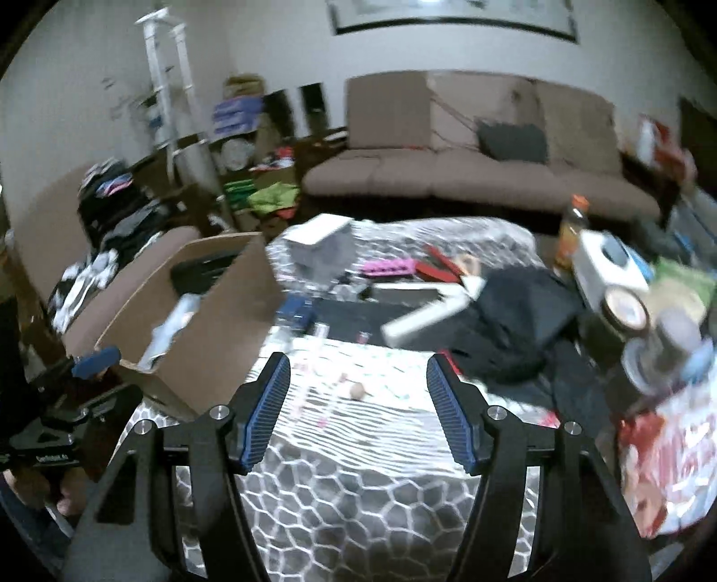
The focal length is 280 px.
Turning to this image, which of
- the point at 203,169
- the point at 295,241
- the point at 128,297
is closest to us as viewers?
the point at 295,241

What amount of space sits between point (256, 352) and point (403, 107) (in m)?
1.565

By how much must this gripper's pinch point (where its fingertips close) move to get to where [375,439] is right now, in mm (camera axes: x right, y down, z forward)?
(22, 144, 167)

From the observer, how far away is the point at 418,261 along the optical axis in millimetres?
524

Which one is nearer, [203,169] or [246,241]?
[246,241]

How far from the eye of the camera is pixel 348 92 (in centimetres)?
148.5

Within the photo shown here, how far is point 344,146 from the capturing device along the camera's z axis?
5.267ft

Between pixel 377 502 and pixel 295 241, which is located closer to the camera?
pixel 377 502

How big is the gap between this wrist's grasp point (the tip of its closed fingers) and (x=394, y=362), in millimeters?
267

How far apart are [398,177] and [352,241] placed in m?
0.704

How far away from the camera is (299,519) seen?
0.728 ft

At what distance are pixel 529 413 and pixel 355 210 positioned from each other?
116.5cm

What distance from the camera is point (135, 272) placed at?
28.83 inches

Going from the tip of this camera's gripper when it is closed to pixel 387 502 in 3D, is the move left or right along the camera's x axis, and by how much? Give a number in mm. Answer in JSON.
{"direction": "right", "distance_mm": 33}

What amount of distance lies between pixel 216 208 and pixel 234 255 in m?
1.195

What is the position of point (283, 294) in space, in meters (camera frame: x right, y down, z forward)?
(-0.138, 0.012, 0.512)

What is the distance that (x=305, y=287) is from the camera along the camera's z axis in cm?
53.4

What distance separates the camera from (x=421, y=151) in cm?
138.7

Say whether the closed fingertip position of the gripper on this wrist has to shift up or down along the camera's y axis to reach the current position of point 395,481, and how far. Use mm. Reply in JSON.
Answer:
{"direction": "down", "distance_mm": 178}

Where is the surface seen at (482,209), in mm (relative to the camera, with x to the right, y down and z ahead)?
(534, -336, 1056)

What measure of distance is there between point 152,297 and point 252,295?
199mm

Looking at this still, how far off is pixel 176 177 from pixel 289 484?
1.373m

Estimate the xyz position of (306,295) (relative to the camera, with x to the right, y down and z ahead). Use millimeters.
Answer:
(-96, 13, 524)

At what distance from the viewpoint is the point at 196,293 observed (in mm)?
442

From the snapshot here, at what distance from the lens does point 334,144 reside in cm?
147.6

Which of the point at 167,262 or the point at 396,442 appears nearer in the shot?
the point at 396,442

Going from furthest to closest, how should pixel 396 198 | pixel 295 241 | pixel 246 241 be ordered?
pixel 396 198 > pixel 295 241 > pixel 246 241
